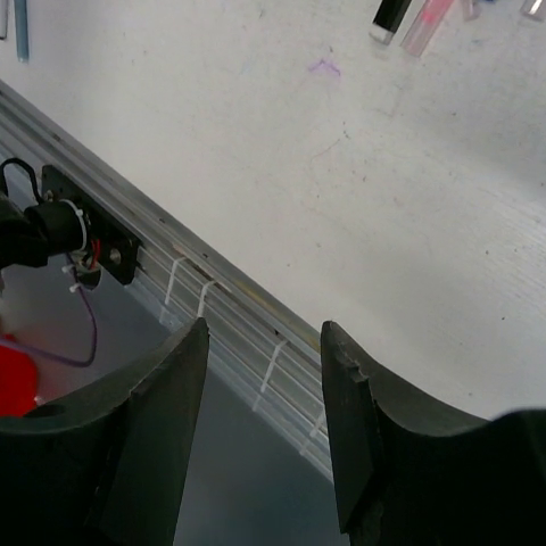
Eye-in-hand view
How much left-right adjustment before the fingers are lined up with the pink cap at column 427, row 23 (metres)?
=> right: 0.090 m
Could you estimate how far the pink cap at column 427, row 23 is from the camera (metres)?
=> approximately 0.261 m
